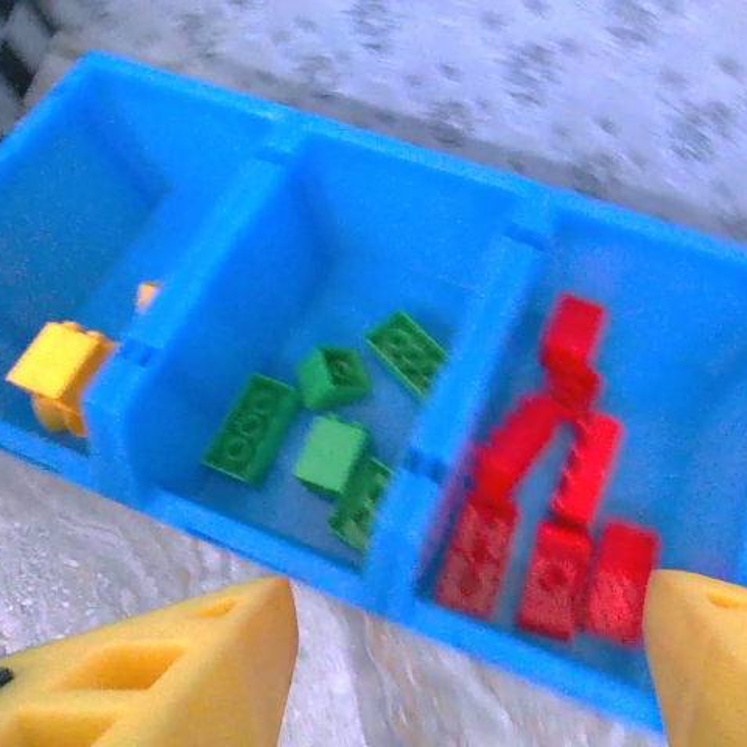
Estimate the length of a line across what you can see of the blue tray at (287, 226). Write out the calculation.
Real size ≈ 24.3 cm
Opposite edges: (301, 579), (436, 153)
Size in the image = √((436 − 301)² + (579 − 153)²) = 447 px
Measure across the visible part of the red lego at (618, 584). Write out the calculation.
Real size ≈ 6.2 cm
Opposite edges: (608, 638), (631, 525)
Size in the image = √((631 − 608)² + (638 − 525)²) = 115 px
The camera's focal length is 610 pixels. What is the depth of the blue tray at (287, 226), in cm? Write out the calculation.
Depth = focal length × real size ÷ size in the image = 610 × 24.3 ÷ 447 = 33.2 cm
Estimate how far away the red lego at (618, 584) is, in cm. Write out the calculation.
Depth = focal length × real size ÷ size in the image = 610 × 6.2 ÷ 115 = 32.9 cm
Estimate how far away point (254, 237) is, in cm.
34.0
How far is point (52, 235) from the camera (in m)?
0.388
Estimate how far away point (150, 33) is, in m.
0.525
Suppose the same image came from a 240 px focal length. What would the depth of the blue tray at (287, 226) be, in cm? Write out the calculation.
Depth = focal length × real size ÷ size in the image = 240 × 24.3 ÷ 447 = 13.0 cm
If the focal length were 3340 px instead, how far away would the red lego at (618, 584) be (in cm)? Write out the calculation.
Depth = focal length × real size ÷ size in the image = 3340 × 6.2 ÷ 115 = 180.1 cm
